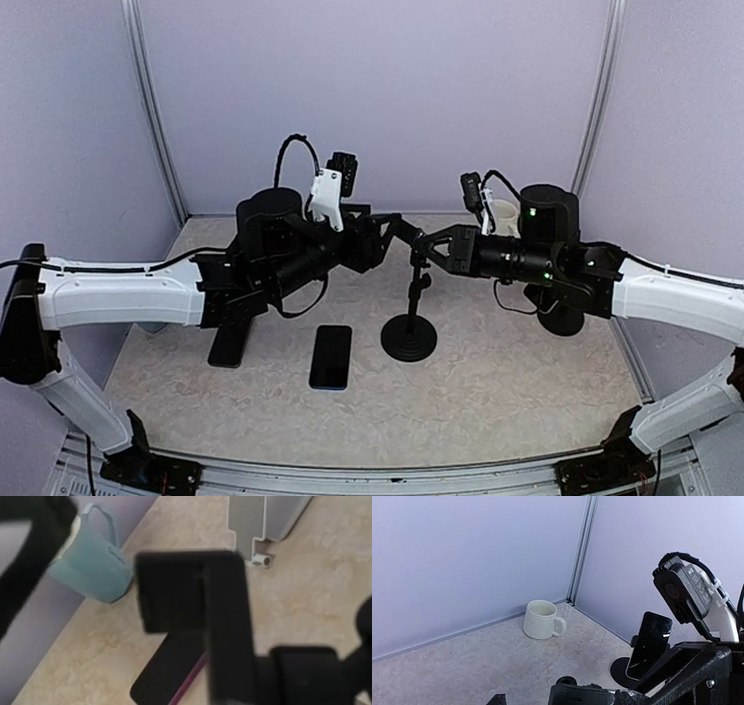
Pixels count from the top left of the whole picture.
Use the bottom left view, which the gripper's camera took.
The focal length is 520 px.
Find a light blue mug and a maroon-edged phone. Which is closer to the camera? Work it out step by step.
Light blue mug: pixel (97, 562), depth: about 64.8 cm
Maroon-edged phone: pixel (169, 675), depth: about 52.8 cm
Depths: 52.8 < 64.8
Answer: maroon-edged phone
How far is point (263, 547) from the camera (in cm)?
56.3
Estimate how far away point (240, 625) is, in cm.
10.0
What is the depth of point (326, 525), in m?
0.516
